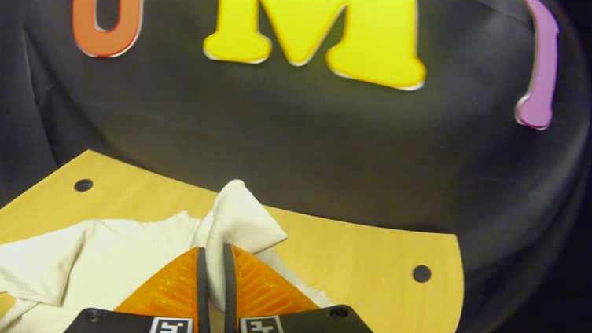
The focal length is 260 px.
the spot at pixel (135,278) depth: 13.3 in
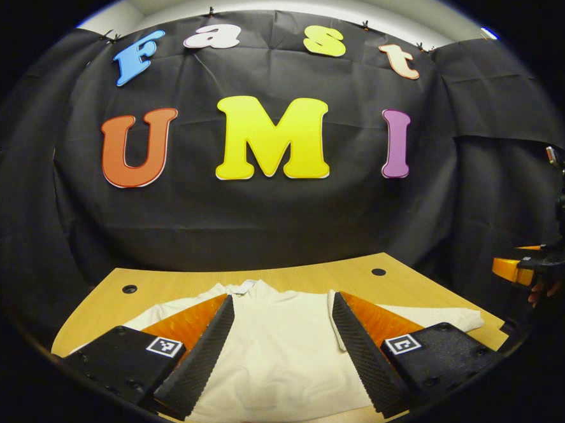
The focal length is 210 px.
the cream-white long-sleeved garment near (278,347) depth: 12.9 in
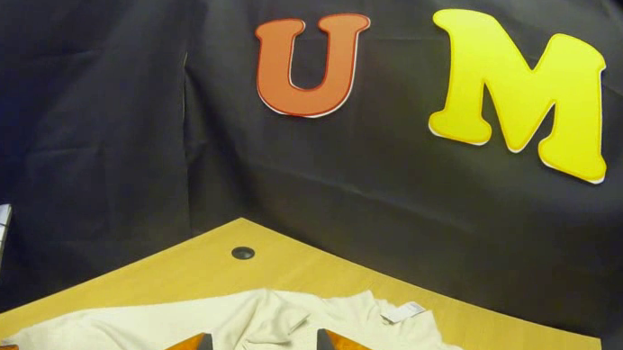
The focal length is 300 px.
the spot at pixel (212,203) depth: 35.3 in
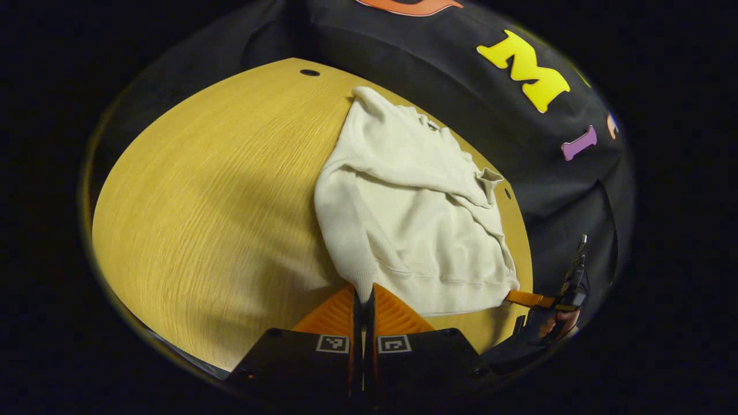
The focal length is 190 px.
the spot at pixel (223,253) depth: 4.7 in
